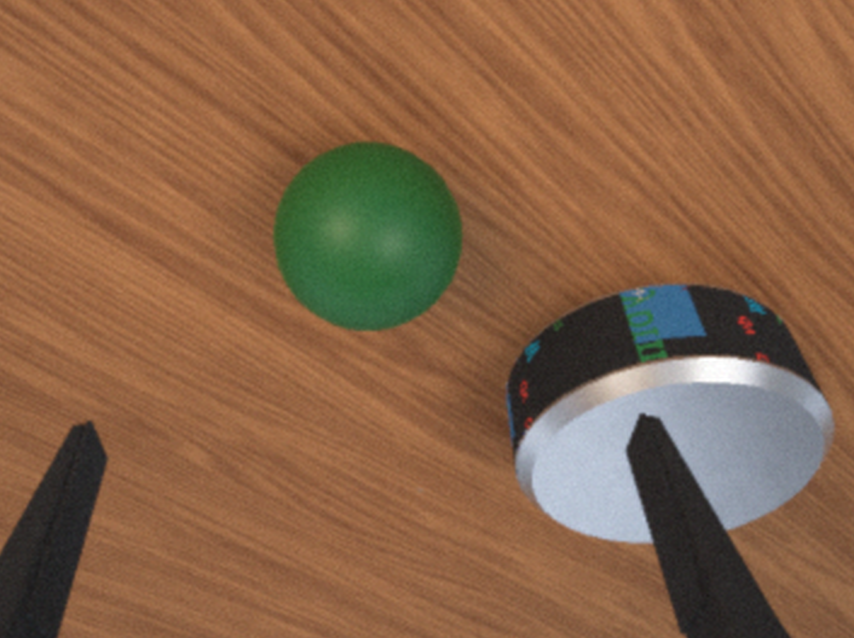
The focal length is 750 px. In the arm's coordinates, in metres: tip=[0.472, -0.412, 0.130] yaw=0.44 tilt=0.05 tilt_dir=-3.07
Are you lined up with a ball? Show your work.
Ball: at (368, 235)
Going straight down, the gripper lands at: (373, 309)
Error right in the picture ≈ 0.000 m
Error up in the picture ≈ 0.016 m
Picture right, in the arm's axes = (cos(yaw), sin(yaw)) = (cos(0.44), sin(0.44)) = (0.905, 0.426)
Picture up, in the arm's axes = (-sin(yaw), cos(yaw)) = (-0.426, 0.905)
Move = error right · picture right + error up · picture up = 0.000 · (0.905, 0.426) + 0.016 · (-0.426, 0.905) = (-0.007, 0.014) m
New position = tip + move = (0.472, -0.412) + (-0.007, 0.014) = (0.465, -0.398) m
Distance to move = √((-0.007)² + 0.014²) = 0.016 m
Lined up (within 0.02 m)? 0.016 < 0.02, so yes
